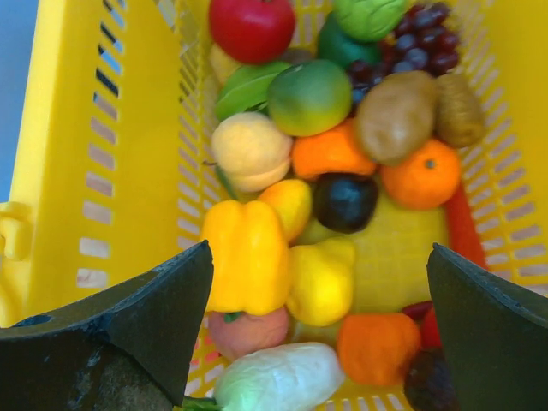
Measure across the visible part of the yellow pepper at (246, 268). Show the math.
Actual span ≈ 7.8 cm
Edges: (242, 203), (250, 314)
Span in pixels = √((250 − 242)² + (314 − 203)²) = 111 px
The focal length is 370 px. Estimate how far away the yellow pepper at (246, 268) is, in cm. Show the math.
Distance from the camera = focal length × actual span / span in pixels = 370 × 7.8 / 111 = 26.0 cm
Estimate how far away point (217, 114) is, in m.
0.373
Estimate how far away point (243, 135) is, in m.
0.328
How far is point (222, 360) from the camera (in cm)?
31.8
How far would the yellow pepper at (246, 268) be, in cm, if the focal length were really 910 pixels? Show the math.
Distance from the camera = focal length × actual span / span in pixels = 910 × 7.8 / 111 = 63.9 cm
